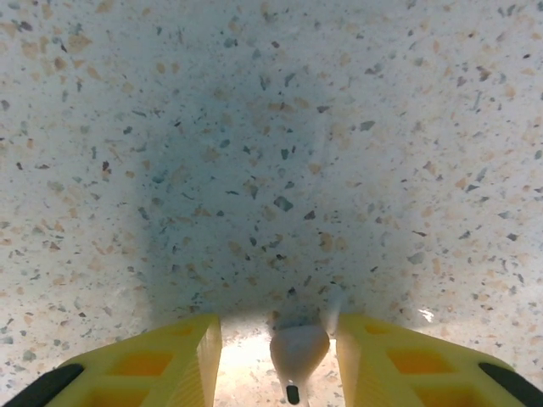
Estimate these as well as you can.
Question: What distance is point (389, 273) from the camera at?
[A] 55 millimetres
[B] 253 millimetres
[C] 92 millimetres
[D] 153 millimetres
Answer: C

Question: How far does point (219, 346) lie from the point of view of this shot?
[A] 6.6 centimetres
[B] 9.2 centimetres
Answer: B

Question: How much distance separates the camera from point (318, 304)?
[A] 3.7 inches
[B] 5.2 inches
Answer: A

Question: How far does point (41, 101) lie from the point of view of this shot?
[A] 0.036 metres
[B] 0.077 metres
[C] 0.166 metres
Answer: B

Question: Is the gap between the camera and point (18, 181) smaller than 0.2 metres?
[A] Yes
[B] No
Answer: A

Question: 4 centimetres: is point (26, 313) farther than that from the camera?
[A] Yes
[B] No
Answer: A

